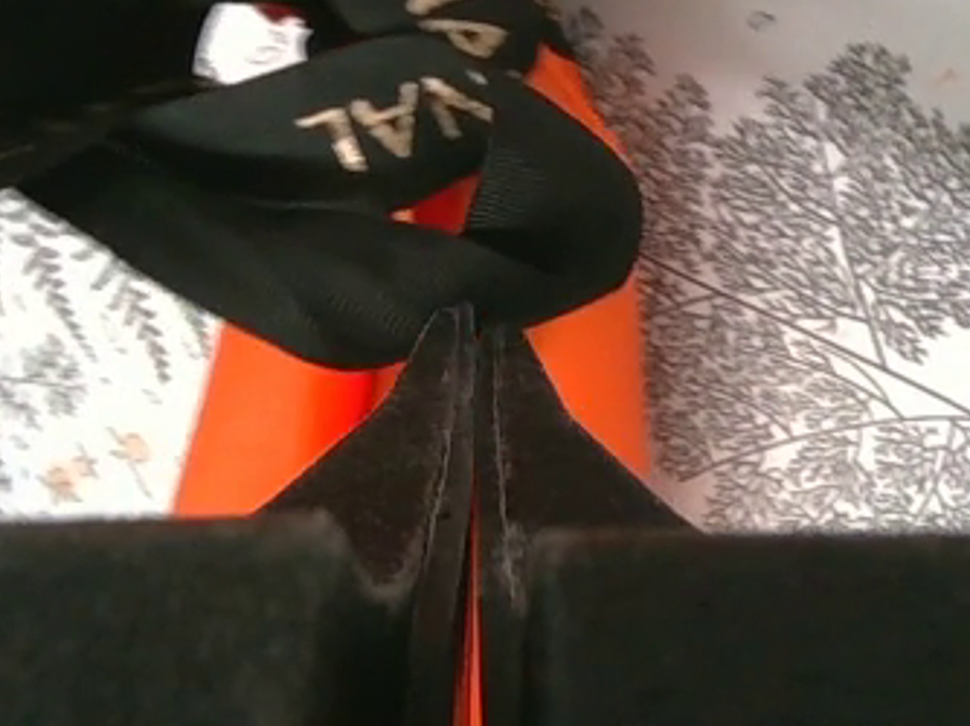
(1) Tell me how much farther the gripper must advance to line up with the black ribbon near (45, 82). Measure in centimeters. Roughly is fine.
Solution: 3 cm.
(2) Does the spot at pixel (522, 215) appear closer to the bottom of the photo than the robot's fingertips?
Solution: No.
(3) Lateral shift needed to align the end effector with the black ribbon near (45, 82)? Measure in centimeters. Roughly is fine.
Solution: Left: 6 cm.
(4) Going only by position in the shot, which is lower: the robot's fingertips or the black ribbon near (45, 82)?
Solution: The robot's fingertips.
